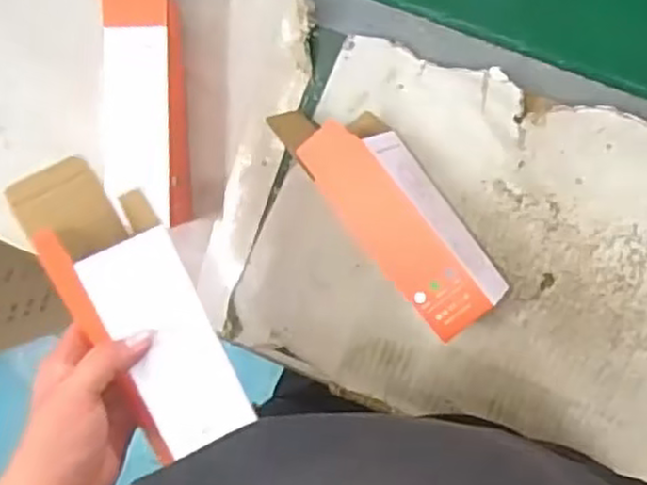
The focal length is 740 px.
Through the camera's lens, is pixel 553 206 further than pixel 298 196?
No

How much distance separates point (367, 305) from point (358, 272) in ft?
0.102

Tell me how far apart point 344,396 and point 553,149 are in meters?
0.289

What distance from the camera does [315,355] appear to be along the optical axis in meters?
0.687

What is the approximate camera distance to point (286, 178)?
68.5 centimetres

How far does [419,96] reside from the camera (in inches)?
25.12

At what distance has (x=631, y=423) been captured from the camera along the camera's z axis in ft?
2.040

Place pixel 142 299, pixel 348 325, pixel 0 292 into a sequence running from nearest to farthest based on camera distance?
pixel 142 299
pixel 348 325
pixel 0 292

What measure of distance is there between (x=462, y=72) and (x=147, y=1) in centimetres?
27.2

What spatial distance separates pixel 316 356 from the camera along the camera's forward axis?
0.687 m

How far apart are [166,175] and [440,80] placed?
9.77 inches

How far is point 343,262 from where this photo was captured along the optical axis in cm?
68.1

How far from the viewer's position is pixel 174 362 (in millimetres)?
527

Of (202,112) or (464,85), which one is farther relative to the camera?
(202,112)

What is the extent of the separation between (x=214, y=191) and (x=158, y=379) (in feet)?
0.749

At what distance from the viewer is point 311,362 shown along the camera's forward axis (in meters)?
0.688

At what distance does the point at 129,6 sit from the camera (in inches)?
24.97

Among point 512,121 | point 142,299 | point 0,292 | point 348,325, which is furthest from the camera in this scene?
point 0,292

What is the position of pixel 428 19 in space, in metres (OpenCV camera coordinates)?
(0.091, -0.194, 0.633)

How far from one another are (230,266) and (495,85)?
293mm

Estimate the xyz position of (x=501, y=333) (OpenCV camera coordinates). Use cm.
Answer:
(15.7, 8.0, 64.5)

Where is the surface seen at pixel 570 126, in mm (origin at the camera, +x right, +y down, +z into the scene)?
(203, -95, 592)

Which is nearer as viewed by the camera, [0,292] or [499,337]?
[499,337]
